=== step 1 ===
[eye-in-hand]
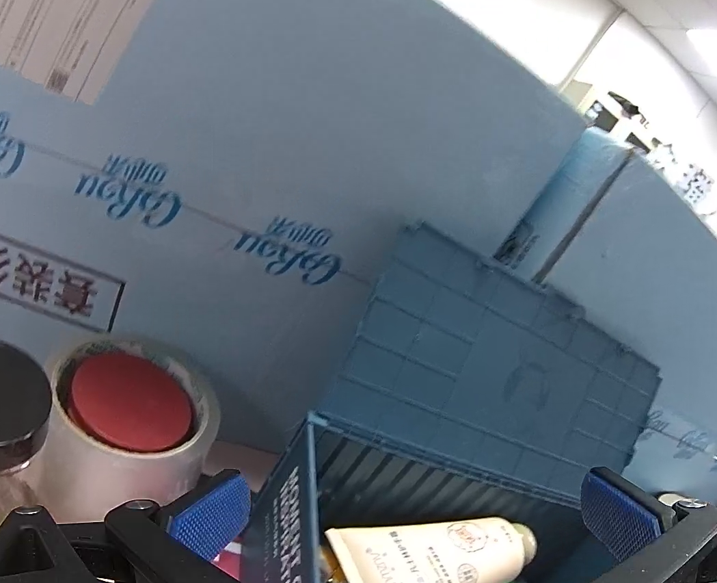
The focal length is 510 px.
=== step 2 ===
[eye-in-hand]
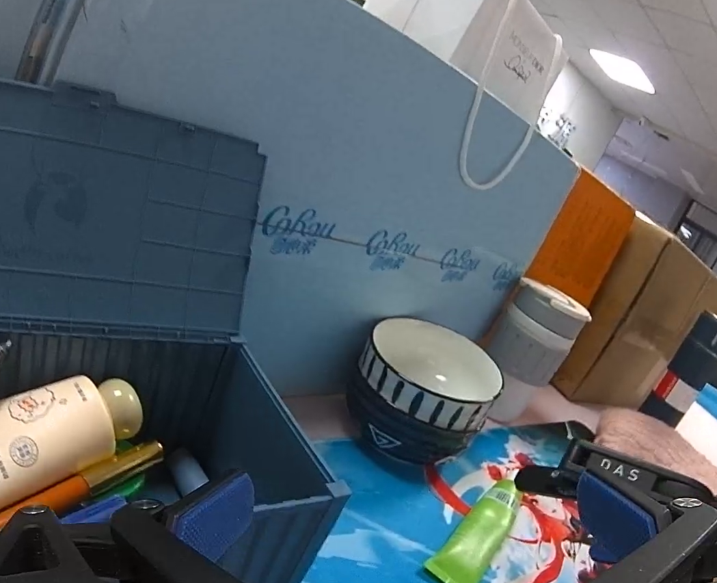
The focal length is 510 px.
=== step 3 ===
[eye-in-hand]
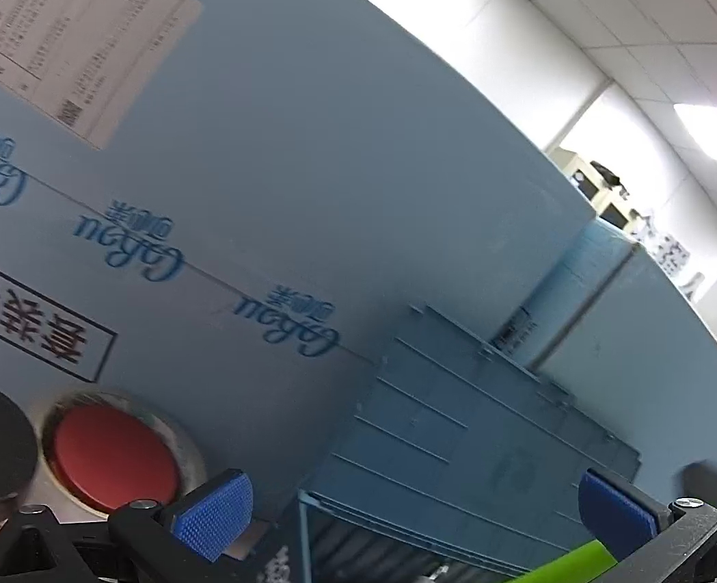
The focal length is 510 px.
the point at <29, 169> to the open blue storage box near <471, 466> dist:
252 mm.
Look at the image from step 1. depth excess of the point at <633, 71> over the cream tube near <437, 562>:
3256 mm.
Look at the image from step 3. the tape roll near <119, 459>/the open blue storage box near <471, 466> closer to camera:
The tape roll.
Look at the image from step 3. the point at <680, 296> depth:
254 mm.
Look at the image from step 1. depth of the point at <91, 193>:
217 mm.
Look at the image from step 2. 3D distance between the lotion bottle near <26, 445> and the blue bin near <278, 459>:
111 mm.
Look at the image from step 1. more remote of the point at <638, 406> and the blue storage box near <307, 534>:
The point at <638, 406>.
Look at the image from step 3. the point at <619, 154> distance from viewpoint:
3792 mm.
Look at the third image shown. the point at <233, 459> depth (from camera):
274 mm.
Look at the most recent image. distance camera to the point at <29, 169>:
188 mm.
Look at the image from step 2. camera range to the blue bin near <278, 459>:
216 mm.
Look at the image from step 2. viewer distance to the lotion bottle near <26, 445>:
162 mm.
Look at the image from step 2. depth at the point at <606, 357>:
652 mm.
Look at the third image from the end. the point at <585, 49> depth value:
3432 mm.
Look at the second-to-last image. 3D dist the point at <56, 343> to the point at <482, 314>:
400 mm.
